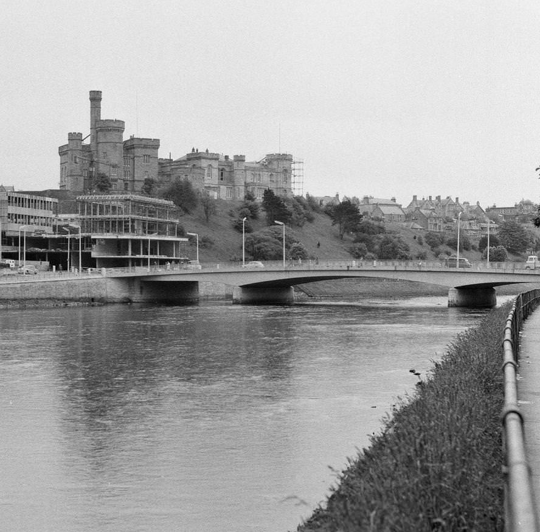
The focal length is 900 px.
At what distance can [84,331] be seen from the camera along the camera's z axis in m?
53.0

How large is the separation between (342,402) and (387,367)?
8320mm

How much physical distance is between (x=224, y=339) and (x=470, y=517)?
40244 mm

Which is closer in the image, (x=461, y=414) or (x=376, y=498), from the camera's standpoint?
(x=376, y=498)

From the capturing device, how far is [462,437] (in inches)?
398

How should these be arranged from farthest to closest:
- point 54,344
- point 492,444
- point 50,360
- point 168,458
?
point 54,344 > point 50,360 > point 168,458 > point 492,444

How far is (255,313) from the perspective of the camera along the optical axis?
71796mm

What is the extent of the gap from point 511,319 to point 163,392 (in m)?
11.2

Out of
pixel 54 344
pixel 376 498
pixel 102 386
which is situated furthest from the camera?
pixel 54 344

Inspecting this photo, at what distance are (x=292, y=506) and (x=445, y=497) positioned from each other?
7347 mm

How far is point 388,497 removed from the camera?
8.32m

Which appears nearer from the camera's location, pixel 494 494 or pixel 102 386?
pixel 494 494

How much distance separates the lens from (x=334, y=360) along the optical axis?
36.9 meters

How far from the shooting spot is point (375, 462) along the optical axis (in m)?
10.6

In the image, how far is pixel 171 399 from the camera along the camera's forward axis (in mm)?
27092

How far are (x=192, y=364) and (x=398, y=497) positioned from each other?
28.6 m

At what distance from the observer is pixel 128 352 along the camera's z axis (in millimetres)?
40966

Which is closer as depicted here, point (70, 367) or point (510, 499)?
point (510, 499)

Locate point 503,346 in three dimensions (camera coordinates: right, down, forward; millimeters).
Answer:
(4528, 1565, 17696)

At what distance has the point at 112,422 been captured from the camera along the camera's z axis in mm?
23651

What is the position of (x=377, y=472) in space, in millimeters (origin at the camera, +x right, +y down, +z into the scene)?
(1150, 2210, 9731)

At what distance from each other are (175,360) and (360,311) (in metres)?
39.5

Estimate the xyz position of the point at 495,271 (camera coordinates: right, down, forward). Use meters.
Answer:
(18.91, 0.50, 76.74)
